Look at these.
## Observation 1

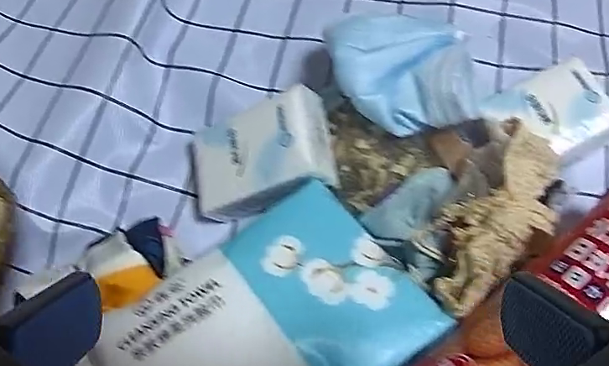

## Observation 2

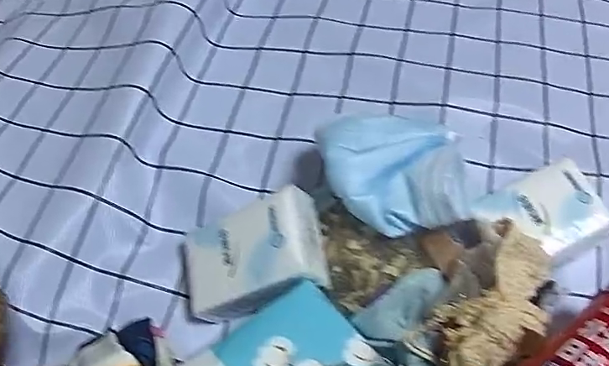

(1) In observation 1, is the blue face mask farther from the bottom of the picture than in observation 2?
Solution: Yes
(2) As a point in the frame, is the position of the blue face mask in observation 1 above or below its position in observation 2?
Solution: Above
